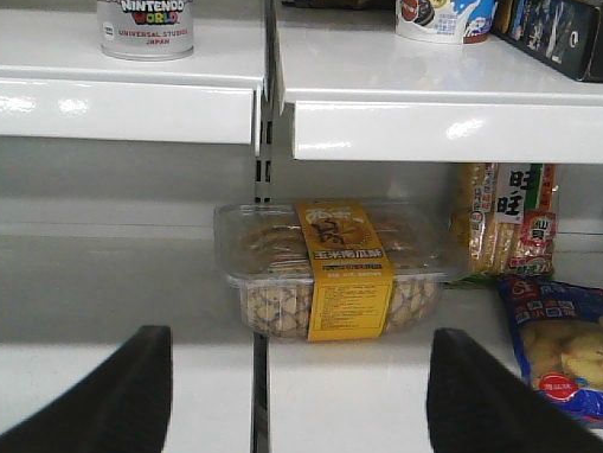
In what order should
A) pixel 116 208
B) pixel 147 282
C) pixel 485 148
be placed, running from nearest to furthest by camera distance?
pixel 485 148 → pixel 147 282 → pixel 116 208

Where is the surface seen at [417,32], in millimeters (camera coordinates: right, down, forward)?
(80, -134, 402)

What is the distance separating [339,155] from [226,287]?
1.312 ft

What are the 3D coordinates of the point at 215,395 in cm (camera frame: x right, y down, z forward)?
(-7.5, 14.9, 51.3)

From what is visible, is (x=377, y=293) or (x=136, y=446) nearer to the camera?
(x=136, y=446)

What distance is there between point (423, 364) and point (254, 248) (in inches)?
7.74

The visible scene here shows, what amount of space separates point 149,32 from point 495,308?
48.3cm

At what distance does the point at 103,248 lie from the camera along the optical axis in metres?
0.718

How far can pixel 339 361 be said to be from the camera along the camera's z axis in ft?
1.820

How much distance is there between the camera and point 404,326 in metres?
0.589

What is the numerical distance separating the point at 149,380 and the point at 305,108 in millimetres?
199

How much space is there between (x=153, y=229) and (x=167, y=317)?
0.551 feet

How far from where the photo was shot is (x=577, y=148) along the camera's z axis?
292 millimetres

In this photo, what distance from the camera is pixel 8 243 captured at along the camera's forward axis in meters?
0.718

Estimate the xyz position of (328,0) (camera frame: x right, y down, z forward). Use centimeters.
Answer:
(2.4, -19.5, 50.4)

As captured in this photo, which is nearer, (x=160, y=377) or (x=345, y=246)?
(x=160, y=377)

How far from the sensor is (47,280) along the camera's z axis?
0.654 metres

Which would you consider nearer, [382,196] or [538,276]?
[538,276]

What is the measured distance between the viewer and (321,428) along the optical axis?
481mm

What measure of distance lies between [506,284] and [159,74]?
0.477m

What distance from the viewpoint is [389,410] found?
502 mm

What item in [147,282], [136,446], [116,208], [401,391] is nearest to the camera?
[136,446]

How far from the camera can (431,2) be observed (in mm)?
389
